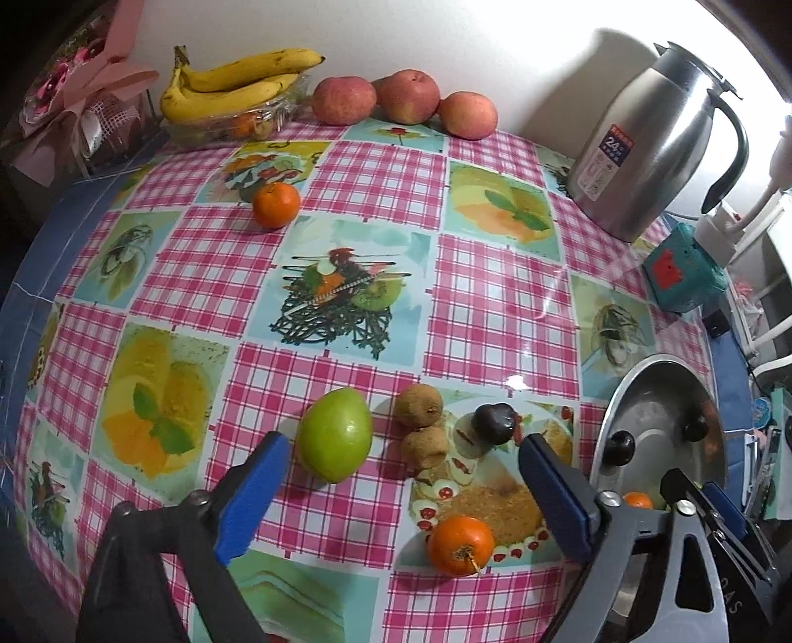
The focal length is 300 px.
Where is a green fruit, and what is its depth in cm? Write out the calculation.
Position in the image: (335, 434)
Endpoints: (312, 404), (360, 466)
Apparent size = √((360 − 312)² + (466 − 404)²) = 78 px
True size ≈ 3.9 cm
Depth = focal length × true size / apparent size = 300 × 3.9 / 78 = 15.0 cm
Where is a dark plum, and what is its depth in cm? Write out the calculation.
Position in the image: (493, 424)
Endpoints: (487, 444), (500, 403)
Apparent size = √((500 − 487)² + (444 − 403)²) = 43 px
True size ≈ 2.5 cm
Depth = focal length × true size / apparent size = 300 × 2.5 / 43 = 17.4 cm
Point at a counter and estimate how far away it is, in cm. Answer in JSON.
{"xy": [346, 163], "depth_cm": 25.9}
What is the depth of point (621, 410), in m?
0.191
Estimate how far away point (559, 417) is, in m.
0.191
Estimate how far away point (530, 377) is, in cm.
20.0
